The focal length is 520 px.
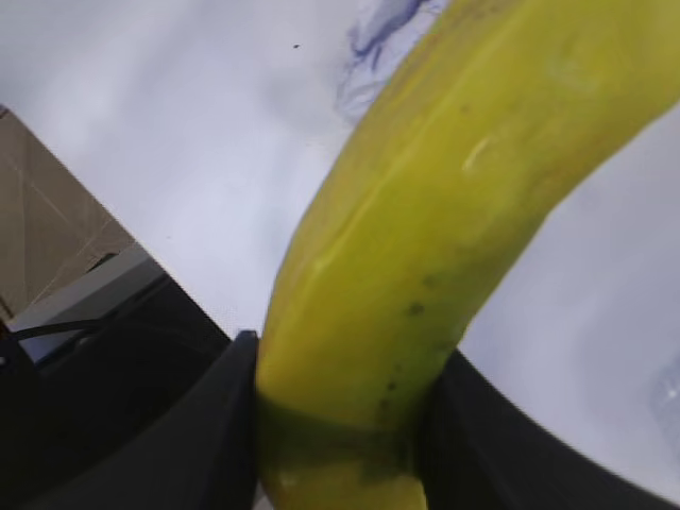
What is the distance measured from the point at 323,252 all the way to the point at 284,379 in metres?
0.024

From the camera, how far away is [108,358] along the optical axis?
55.8cm

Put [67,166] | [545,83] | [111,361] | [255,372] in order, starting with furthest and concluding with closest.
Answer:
[111,361], [67,166], [255,372], [545,83]

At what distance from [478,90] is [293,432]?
64mm

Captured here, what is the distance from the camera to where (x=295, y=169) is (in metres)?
0.294

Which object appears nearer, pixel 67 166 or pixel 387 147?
pixel 387 147

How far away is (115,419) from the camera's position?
0.533 m

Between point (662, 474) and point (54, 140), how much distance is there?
38.5 cm

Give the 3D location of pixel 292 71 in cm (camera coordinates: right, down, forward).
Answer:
(-2.8, -9.1, 29.1)

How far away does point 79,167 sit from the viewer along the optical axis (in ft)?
1.019

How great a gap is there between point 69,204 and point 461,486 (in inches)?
50.91

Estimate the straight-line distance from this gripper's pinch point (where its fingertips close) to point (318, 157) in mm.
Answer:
185

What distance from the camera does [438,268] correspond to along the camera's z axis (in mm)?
77

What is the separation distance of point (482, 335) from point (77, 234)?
3.742ft

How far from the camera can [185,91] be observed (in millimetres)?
300

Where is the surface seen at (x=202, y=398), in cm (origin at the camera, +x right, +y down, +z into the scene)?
(-2.3, 2.7, 8.7)

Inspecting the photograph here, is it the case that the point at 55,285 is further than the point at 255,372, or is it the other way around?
the point at 55,285

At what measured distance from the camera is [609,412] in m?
0.277

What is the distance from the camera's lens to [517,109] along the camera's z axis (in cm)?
6.9

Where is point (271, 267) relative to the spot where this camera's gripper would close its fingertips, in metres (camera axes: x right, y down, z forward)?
(-0.039, -0.007, 0.177)

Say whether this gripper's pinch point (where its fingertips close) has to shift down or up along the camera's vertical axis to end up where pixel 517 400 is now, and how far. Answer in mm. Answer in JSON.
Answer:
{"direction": "down", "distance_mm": 64}

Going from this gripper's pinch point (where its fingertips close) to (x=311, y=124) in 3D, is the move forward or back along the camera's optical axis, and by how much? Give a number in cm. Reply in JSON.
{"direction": "forward", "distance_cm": 17.0}

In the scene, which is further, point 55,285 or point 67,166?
point 55,285

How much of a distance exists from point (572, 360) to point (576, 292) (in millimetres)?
36

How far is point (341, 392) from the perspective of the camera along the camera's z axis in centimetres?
8.7

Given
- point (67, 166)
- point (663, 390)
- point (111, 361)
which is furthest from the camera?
point (111, 361)

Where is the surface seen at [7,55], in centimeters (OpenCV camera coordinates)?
(-20.0, -10.7, 31.4)
